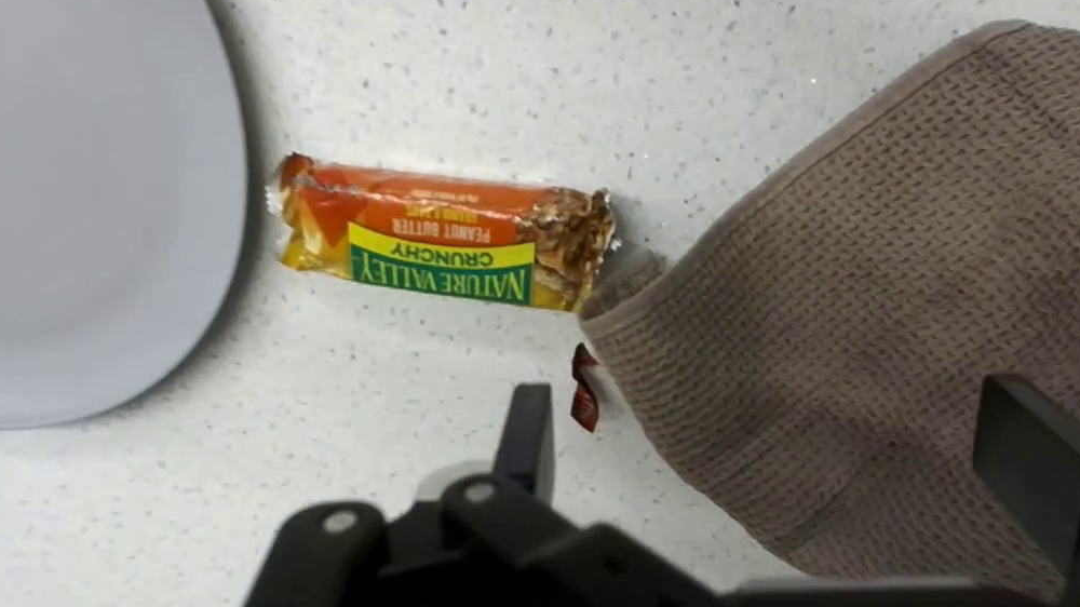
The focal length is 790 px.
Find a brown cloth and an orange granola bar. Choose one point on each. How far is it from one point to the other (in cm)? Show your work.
Brown cloth: pixel (925, 299), depth ≈ 26.0 cm
Orange granola bar: pixel (447, 232), depth ≈ 27.8 cm
Difference in the image plane ≈ 16.3 cm
Depth difference = 27.8 - 26.0 = 1.8 cm
Total distance = √(difference in the image plane² + depth difference²) = √(16.3² + 1.8²) = 16.4 cm
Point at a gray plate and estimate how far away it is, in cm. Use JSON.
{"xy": [59, 211], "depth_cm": 30.3}
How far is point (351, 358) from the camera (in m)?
0.330
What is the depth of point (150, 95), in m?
0.284
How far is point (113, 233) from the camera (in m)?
0.305
